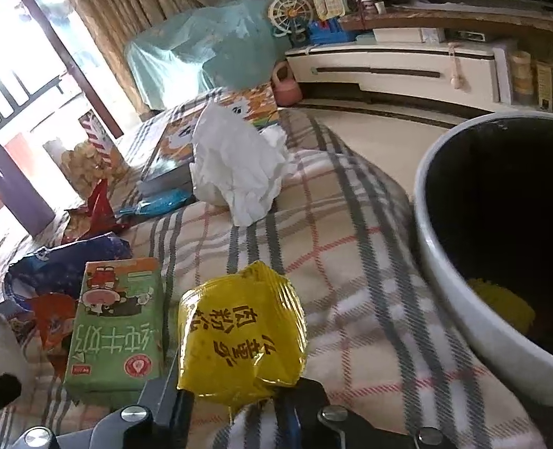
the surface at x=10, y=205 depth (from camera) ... 407mm
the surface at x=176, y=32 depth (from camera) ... 1828mm
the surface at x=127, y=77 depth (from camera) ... 2076mm
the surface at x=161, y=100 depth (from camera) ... 2072mm
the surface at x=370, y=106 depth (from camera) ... 1472mm
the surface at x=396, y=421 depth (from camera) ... 100mm
